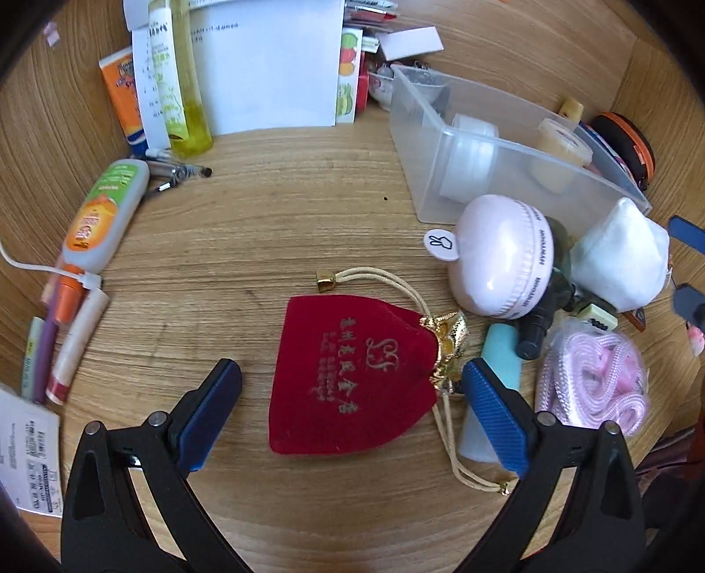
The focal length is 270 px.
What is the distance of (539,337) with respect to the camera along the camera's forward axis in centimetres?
10.8

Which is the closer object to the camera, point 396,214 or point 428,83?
point 396,214

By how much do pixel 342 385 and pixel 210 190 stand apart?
175mm

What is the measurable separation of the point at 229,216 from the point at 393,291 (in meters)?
0.120

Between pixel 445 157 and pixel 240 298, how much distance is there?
0.135 metres

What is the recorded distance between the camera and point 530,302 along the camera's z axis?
0.104 m

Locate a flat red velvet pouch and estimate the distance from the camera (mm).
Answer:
(352, 375), 104 mm

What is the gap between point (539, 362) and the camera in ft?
0.413

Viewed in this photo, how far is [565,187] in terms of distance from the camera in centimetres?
13.9

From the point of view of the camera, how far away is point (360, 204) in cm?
18.4

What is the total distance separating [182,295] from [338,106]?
233 mm

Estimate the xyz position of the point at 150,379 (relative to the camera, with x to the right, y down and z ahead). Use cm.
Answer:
(-10.5, 4.9, 10.5)

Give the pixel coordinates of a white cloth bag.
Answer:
(621,260)

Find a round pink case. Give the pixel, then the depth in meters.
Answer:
(502, 256), 0.099 meters

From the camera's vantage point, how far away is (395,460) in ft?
0.329

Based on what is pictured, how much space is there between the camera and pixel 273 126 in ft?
0.790

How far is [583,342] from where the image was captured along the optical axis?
0.111 meters

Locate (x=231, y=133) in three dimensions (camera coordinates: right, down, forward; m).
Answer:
(-0.129, -0.162, 0.236)

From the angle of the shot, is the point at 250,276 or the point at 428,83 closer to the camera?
the point at 250,276

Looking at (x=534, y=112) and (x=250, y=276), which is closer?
(x=250, y=276)
